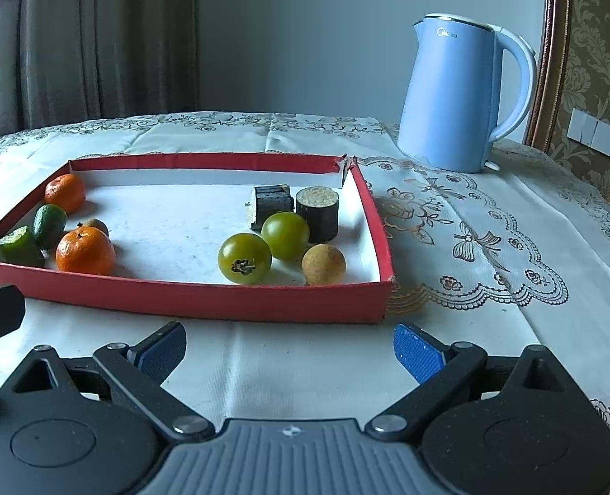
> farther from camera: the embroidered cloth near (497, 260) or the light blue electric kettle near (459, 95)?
the light blue electric kettle
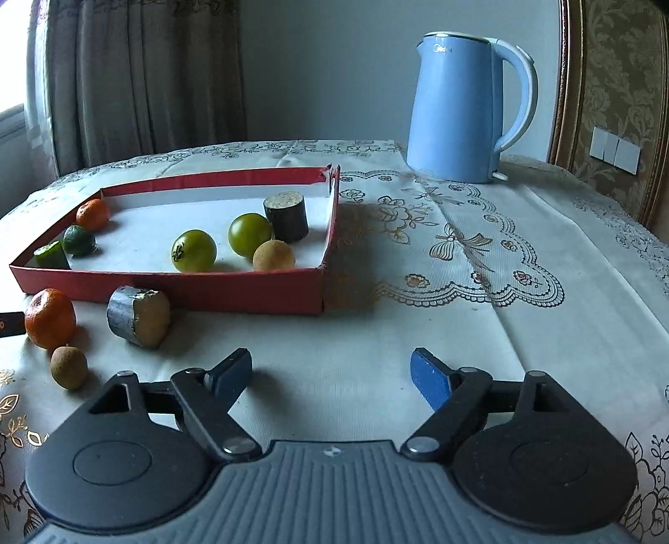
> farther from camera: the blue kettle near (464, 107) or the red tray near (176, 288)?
the blue kettle
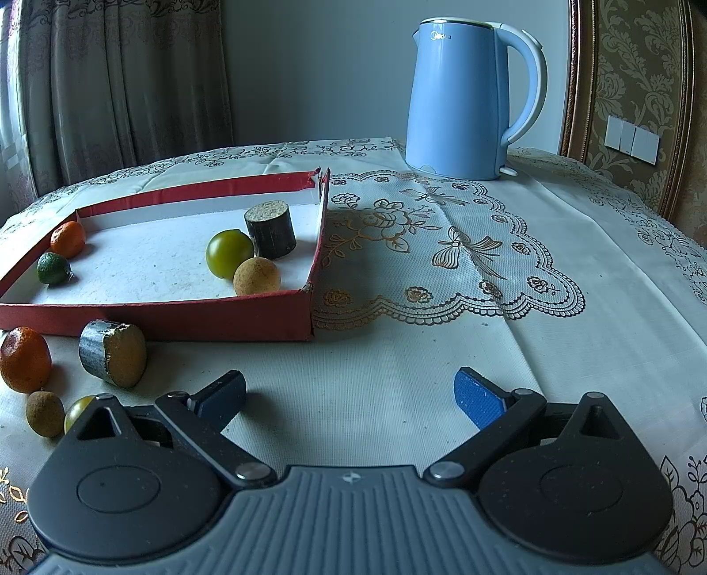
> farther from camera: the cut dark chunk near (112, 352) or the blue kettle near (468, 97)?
the blue kettle
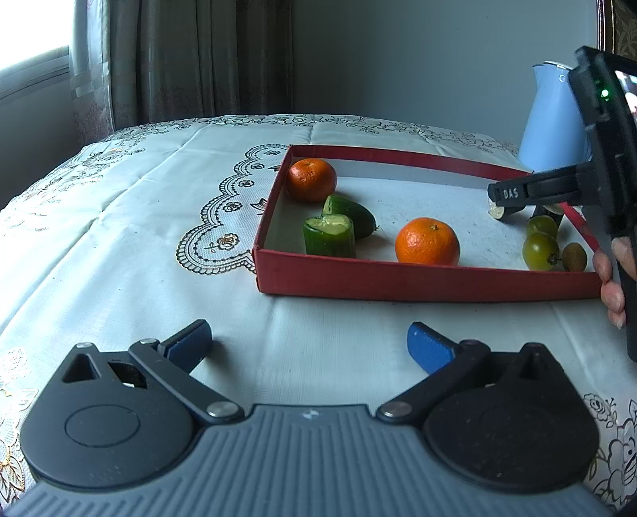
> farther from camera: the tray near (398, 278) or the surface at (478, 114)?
the surface at (478, 114)
